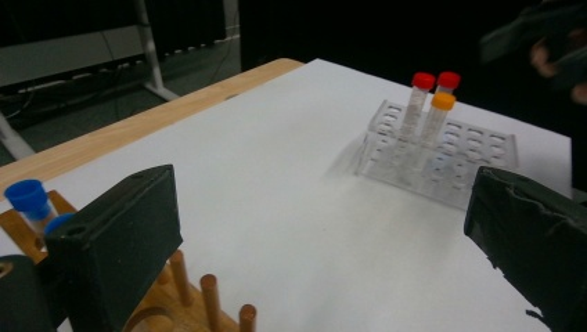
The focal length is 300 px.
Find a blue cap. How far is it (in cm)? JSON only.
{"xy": [25, 194], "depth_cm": 15.9}
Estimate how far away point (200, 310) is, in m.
0.188
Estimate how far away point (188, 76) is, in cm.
205.5
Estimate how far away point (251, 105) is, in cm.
50.7
